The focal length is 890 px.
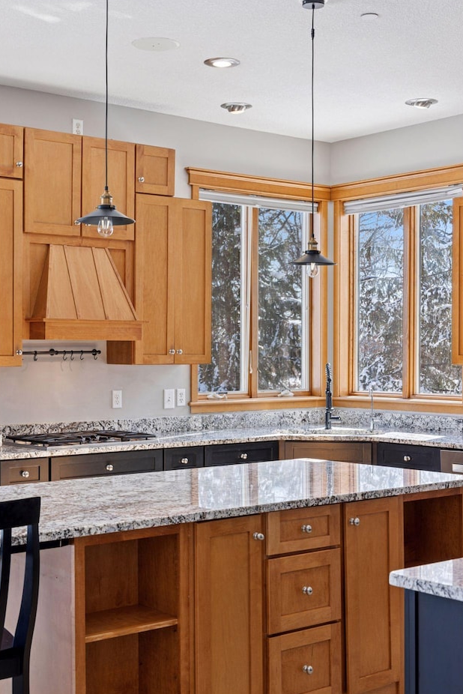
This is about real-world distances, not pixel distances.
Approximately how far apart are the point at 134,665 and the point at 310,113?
3.76 metres

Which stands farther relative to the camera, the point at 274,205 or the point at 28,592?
the point at 274,205

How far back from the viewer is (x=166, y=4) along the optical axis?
12.5 ft

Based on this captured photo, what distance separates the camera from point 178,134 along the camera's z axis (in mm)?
5824

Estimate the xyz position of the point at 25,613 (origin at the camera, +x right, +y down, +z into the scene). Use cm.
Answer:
(-53, 68, 229)

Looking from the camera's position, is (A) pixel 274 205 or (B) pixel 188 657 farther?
(A) pixel 274 205

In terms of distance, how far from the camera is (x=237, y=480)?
11.9ft

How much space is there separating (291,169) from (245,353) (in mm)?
1362

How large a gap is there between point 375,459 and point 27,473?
83.0 inches

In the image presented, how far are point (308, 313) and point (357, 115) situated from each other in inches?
60.7

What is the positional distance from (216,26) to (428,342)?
280cm

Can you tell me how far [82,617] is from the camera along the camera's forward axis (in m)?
2.60

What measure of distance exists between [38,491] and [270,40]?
2408mm

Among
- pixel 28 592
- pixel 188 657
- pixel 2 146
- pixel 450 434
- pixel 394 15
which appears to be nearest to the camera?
pixel 28 592

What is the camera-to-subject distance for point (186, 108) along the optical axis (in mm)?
5590

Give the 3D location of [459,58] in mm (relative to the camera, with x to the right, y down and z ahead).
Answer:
(1157, -1464, 4534)

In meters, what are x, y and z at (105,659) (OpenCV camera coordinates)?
(-0.42, 1.05, 2.99)

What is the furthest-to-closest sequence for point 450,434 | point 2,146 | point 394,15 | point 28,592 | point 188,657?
point 450,434 > point 2,146 > point 394,15 > point 188,657 > point 28,592

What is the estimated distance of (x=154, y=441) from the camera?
4953 mm

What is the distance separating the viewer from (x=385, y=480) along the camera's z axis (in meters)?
3.71

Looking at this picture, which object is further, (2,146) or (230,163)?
(230,163)

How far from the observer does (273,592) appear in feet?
10.2

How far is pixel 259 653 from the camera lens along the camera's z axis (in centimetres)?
304
